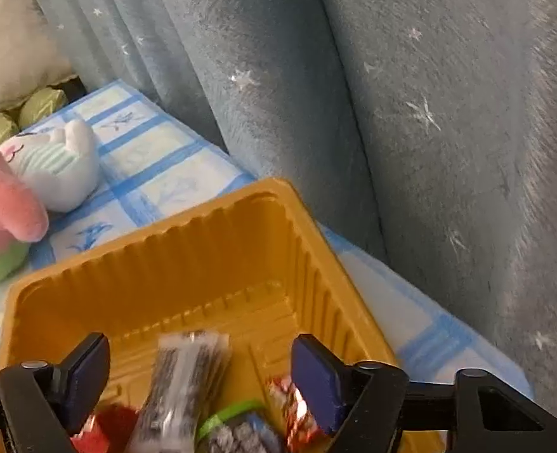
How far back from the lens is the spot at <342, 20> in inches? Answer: 12.8
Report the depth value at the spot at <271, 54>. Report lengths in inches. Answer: 12.8
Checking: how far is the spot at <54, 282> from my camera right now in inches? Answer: 11.9
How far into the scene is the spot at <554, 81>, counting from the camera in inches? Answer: 6.9
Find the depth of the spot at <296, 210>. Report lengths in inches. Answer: 11.5
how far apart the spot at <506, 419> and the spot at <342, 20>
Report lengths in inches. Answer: 12.1
